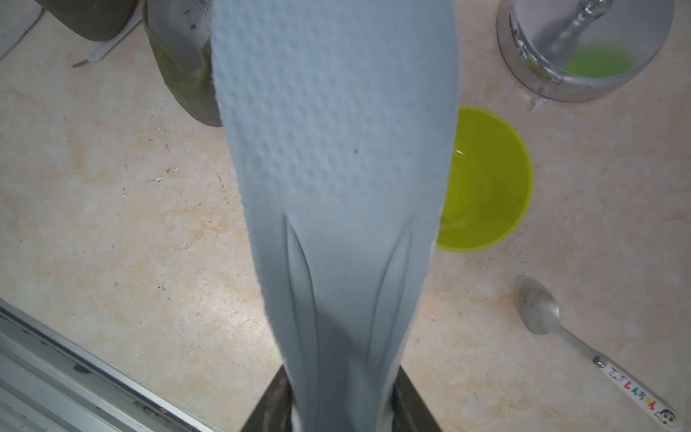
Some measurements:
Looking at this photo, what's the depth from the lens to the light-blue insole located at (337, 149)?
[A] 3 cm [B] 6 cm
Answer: [B]
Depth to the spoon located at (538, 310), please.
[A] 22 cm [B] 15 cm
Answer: [A]
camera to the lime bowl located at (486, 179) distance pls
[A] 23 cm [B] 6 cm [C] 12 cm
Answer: [A]
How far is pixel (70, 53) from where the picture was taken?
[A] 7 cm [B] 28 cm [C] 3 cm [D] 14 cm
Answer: [B]
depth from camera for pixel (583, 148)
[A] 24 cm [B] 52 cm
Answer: [A]
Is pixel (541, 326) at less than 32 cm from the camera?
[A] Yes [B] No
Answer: [A]
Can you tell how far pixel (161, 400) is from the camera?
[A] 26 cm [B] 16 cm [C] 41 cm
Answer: [A]
